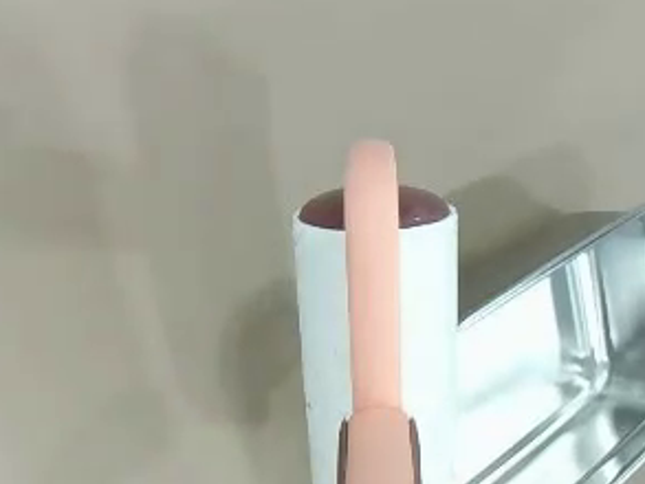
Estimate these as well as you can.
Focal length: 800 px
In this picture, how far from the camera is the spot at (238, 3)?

28.4 cm

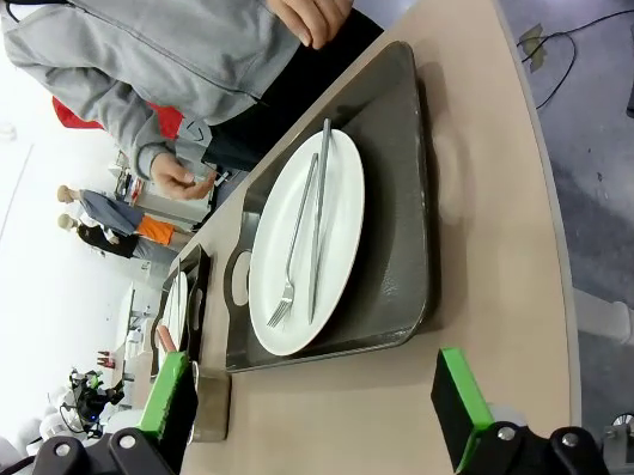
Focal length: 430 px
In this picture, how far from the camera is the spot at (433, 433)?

27.5 cm

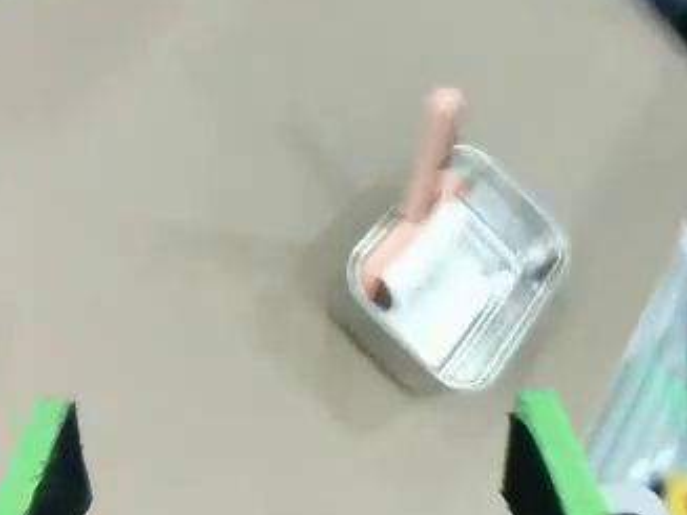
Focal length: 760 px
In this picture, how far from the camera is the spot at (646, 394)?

85.0 cm

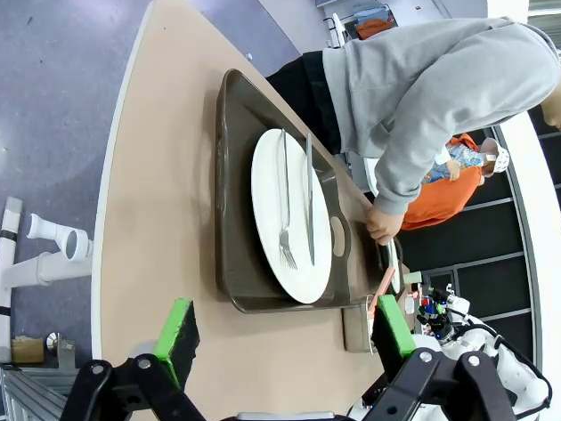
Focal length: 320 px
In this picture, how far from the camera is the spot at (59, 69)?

97.6 cm

